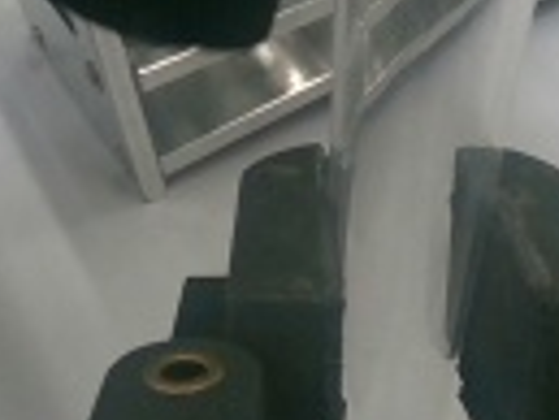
> nearer the camera? the point at (149, 409) or the point at (166, 257)
The point at (149, 409)
> quick q: the point at (223, 88) under 63 cm from the cam? Write 1 for yes and 0 for no.
1
> Distance, the point at (409, 248) to the point at (58, 140)?
~23.1 cm
> How far is the point at (223, 88) from the point at (548, 97)?
~9.7 cm
